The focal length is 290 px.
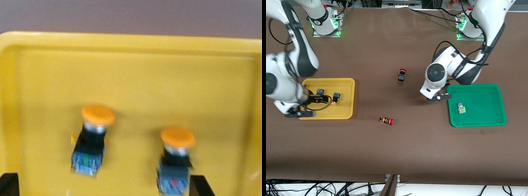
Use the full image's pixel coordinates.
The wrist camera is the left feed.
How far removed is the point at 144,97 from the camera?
34.7cm

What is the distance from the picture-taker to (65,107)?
350 millimetres

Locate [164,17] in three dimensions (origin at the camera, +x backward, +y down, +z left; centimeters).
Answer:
(-31.7, -9.0, -3.7)

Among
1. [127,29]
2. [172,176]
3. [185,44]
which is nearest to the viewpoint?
[185,44]

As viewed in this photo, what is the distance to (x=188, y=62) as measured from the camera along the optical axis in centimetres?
33.3

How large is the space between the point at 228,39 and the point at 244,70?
53mm

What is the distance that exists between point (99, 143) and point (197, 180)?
0.21 m

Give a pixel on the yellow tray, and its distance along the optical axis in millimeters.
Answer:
(140, 49), 326 millimeters

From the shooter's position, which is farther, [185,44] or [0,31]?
[0,31]

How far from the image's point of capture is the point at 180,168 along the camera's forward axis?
348 mm

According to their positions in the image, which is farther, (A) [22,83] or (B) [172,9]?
(A) [22,83]

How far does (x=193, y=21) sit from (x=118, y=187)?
0.23m

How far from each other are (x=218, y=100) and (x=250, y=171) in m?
0.10

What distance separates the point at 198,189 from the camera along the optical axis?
134 millimetres

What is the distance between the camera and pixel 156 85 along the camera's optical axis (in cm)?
34.2

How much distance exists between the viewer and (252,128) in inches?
14.06

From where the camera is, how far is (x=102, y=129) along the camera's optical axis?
1.087 feet

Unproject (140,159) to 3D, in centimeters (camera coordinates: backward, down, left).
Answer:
(-37.3, 7.8, -1.2)
